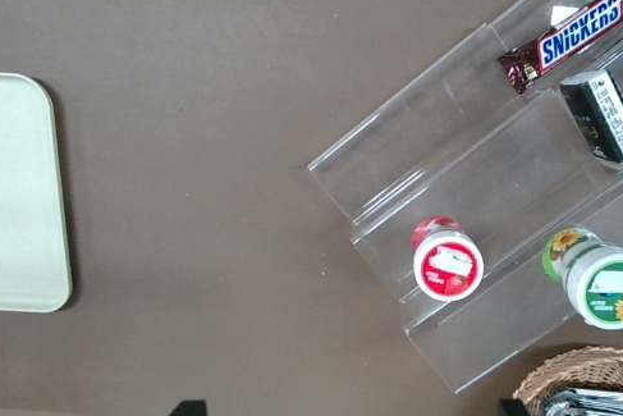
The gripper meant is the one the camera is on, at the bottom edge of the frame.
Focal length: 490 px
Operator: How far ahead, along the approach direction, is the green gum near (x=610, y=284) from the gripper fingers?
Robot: 0.169 metres
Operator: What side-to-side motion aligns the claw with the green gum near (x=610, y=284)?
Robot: right by 0.156 metres
